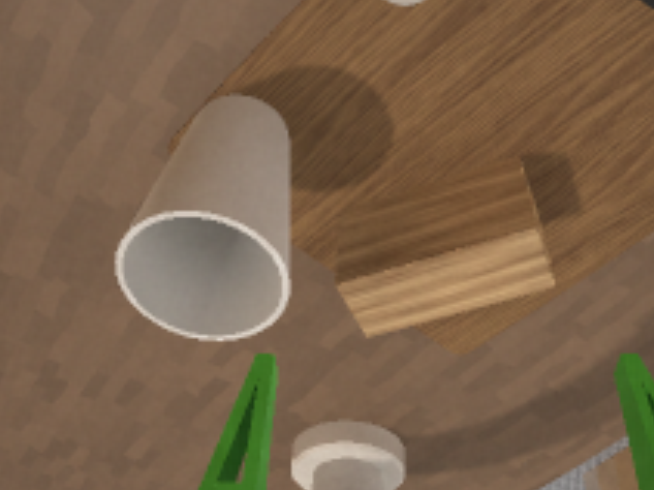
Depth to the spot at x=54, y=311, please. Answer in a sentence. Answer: I'd say 50.0 cm.
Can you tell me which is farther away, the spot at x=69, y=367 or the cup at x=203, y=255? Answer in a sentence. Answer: The spot at x=69, y=367 is more distant.
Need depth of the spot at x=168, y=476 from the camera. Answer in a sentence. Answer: Its depth is about 63.4 cm.
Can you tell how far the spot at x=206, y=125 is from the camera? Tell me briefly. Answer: 35.1 cm.
